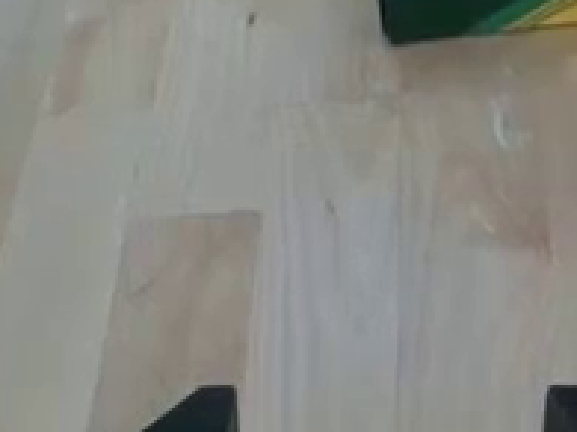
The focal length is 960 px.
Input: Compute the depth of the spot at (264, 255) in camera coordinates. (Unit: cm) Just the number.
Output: 31.2
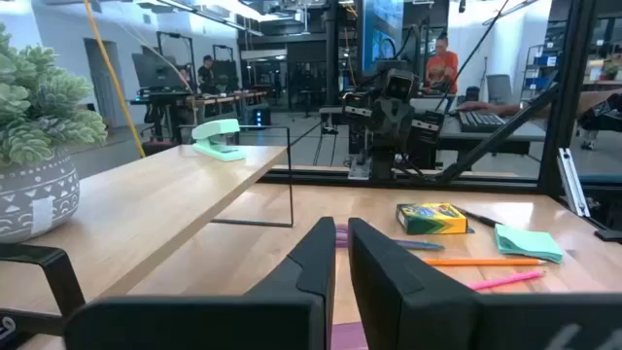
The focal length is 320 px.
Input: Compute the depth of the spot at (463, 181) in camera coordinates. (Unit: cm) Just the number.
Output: 74.4
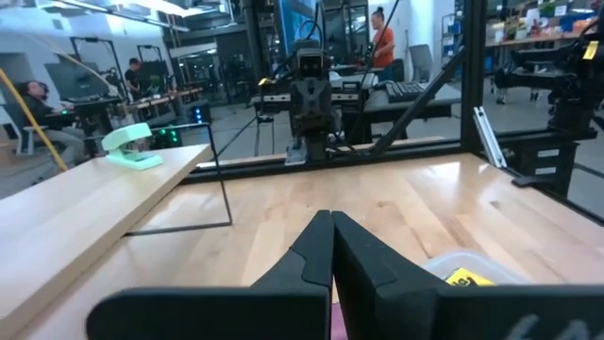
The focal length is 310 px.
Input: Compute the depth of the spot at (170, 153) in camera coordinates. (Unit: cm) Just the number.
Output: 45.3
